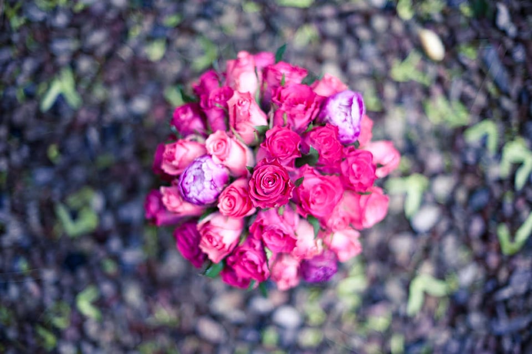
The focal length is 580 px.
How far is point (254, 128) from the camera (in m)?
0.577
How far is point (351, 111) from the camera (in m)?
0.575
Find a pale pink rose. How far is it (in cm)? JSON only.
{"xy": [219, 235], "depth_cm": 57.2}
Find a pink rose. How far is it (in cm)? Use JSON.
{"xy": [317, 193], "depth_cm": 55.4}
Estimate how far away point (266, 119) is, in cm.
59.2
